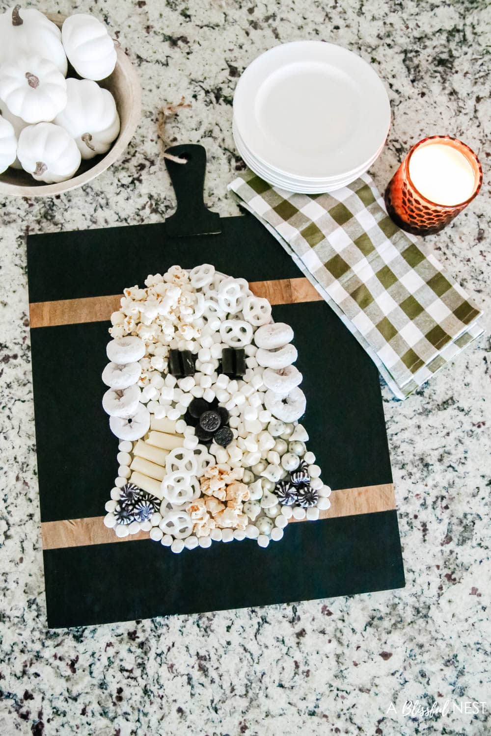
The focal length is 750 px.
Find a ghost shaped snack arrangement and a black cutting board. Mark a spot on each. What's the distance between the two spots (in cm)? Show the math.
Ghost shaped snack arrangement: pixel (206, 416), depth ≈ 89.4 cm
Black cutting board: pixel (94, 441), depth ≈ 91.9 cm
Difference in the image plane ≈ 14.2 cm
Depth difference = 91.9 - 89.4 = 2.5 cm
Distance = √(difference in the image plane² + depth difference²) = √(14.2² + 2.5²) = 14.4 cm
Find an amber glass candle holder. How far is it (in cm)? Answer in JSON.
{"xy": [422, 205], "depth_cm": 88.6}
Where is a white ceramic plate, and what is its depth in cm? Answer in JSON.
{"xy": [311, 110], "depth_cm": 91.7}
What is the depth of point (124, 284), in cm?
94.1
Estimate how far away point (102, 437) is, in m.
0.920
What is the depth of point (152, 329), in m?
0.905
